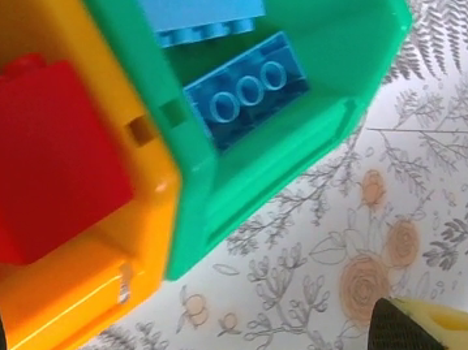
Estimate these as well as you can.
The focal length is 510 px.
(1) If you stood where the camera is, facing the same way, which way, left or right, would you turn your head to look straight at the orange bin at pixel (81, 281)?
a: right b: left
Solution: b
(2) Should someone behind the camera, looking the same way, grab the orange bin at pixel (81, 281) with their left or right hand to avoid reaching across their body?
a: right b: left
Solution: b
